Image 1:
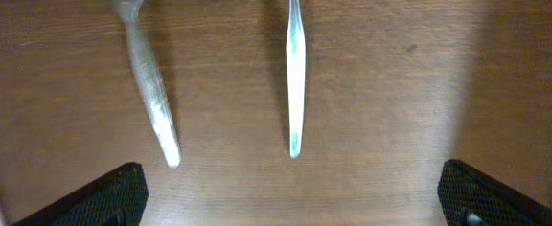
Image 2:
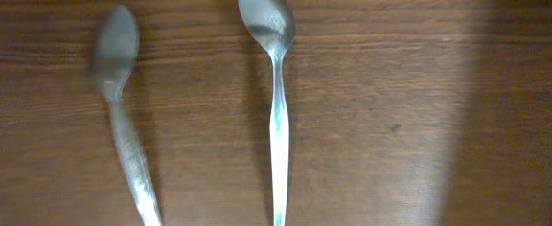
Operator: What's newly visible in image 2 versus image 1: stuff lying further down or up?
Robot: Up.
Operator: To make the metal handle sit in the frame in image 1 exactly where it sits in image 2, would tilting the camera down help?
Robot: No.
